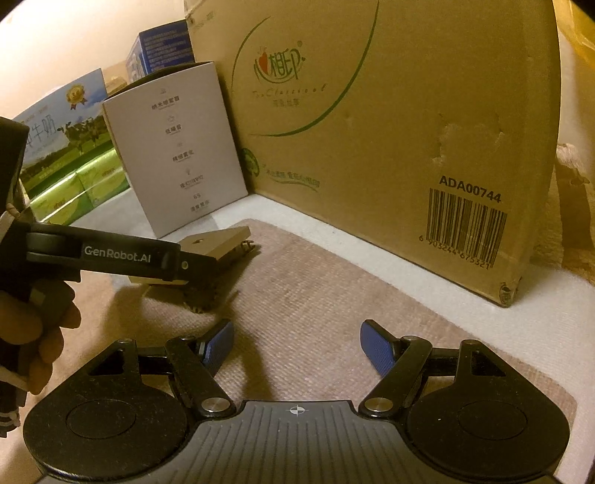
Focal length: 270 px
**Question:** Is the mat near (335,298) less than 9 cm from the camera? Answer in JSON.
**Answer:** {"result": false}

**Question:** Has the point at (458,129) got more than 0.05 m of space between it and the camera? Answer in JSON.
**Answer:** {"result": true}

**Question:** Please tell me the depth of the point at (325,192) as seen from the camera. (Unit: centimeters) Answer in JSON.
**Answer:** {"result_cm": 24.7}

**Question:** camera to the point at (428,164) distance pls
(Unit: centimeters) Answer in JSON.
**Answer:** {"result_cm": 15.1}

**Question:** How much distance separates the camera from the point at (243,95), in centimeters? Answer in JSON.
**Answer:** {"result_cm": 25.8}

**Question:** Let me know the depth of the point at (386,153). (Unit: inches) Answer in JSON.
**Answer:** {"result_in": 6.7}

